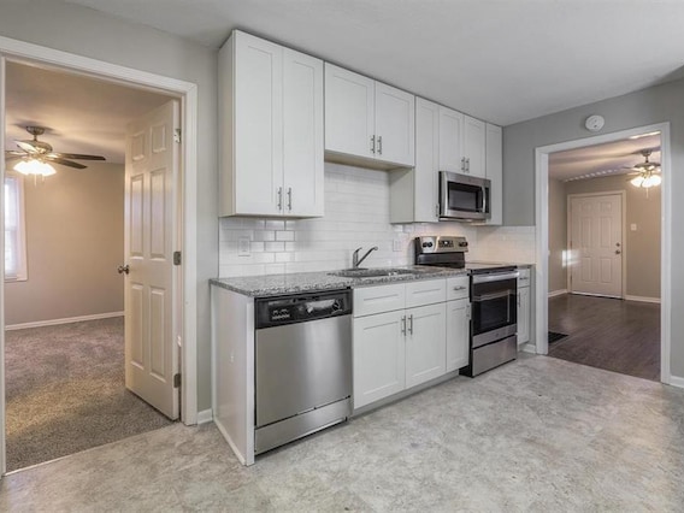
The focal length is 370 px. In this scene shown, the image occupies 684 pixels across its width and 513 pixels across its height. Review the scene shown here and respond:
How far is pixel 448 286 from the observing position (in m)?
2.95

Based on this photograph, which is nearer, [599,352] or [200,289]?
[200,289]

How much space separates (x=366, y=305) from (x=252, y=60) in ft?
5.55

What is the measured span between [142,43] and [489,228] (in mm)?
3699

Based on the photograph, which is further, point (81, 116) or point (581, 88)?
point (81, 116)

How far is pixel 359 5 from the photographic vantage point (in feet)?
6.67

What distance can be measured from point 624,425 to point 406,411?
135cm

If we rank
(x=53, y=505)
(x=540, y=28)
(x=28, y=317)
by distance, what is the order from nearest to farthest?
(x=53, y=505), (x=540, y=28), (x=28, y=317)

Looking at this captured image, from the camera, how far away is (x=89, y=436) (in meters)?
2.29

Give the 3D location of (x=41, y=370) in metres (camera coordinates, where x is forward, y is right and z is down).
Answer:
(3.49, -2.75, 1.04)

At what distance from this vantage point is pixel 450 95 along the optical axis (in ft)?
10.7

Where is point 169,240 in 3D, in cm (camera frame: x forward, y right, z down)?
(246, -113, -11)

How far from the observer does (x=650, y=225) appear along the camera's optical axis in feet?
21.4

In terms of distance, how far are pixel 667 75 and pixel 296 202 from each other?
3.06 metres

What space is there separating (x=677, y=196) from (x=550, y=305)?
3.89m

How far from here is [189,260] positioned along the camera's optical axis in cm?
238

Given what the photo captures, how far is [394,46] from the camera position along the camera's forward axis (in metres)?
2.45

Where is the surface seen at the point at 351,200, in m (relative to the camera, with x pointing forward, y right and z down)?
(3.19, 0.08, -0.48)

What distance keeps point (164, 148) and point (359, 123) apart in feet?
4.55

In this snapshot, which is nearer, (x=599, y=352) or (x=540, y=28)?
(x=540, y=28)

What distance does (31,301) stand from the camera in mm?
5305

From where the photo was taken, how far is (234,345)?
211 cm

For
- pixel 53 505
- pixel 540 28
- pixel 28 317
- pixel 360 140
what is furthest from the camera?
pixel 28 317
